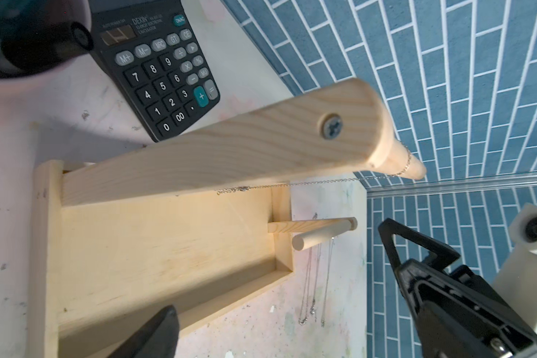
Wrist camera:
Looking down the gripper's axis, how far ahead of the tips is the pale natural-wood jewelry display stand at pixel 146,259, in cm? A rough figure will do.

12 centimetres

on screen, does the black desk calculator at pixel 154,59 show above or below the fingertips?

above

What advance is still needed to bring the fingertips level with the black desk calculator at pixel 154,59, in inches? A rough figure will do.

8 inches

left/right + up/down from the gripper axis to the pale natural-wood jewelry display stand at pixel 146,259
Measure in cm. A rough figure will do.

left 15 centimetres / down 10 centimetres

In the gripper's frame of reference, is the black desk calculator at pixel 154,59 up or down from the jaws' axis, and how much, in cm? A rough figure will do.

up 7 centimetres

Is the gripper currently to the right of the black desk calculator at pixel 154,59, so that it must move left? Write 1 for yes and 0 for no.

1

